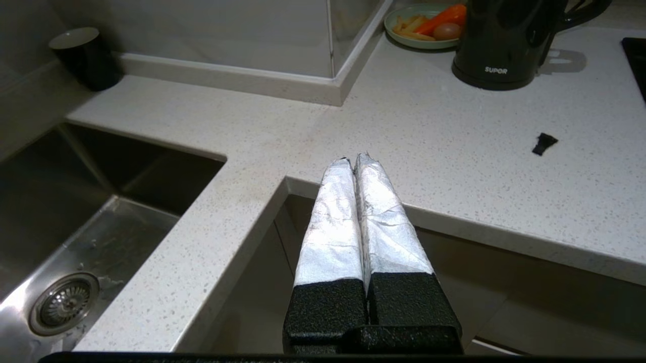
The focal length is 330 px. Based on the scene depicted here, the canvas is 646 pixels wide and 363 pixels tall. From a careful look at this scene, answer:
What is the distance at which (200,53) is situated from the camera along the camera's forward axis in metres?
0.619

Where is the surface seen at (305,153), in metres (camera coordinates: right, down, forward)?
(-0.027, -0.049, 0.503)

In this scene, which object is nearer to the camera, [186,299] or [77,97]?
[186,299]

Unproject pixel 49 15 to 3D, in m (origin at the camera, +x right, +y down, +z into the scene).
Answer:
(-0.556, -0.345, 0.668)

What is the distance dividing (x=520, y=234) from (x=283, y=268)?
38.1 cm

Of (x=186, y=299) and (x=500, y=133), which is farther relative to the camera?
(x=500, y=133)

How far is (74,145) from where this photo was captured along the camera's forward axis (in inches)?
25.92

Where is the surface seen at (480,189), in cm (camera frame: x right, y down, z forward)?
(20.6, 0.5, 43.2)

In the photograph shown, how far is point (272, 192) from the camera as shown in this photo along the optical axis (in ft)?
1.489

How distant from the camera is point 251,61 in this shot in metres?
0.594

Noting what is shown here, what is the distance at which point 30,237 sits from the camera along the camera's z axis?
626mm

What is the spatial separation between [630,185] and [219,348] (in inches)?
22.33

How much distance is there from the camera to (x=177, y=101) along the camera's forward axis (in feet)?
2.054

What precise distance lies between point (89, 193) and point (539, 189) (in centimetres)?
83.9

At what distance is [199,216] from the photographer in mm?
434

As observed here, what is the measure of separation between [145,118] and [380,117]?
420 millimetres

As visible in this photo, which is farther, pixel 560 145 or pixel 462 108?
pixel 462 108

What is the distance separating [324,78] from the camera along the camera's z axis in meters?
0.563

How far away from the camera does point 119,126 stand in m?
0.587

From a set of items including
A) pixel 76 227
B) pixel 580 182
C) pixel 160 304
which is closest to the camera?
pixel 160 304

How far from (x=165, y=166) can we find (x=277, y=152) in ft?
0.782

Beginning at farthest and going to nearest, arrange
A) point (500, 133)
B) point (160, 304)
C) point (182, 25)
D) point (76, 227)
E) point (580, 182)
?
point (76, 227) > point (182, 25) > point (500, 133) > point (580, 182) > point (160, 304)

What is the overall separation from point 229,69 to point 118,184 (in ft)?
1.222
